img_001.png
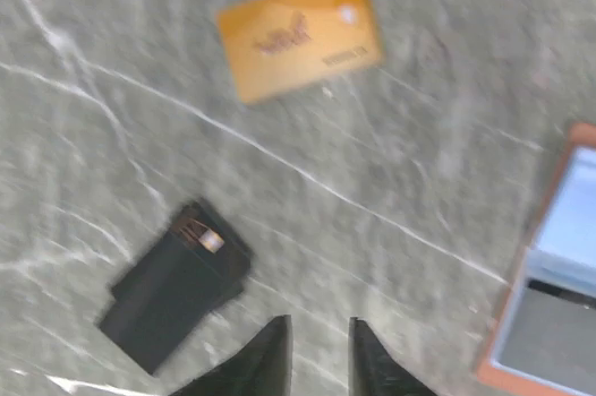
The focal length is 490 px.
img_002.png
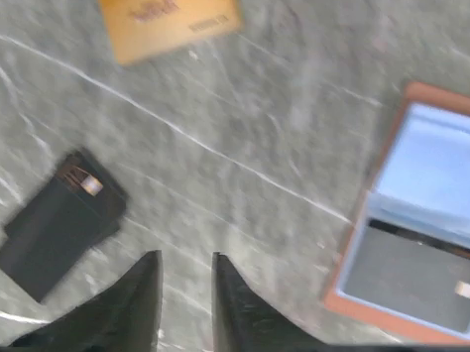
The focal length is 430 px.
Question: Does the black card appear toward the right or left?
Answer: left

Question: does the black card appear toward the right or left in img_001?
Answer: left

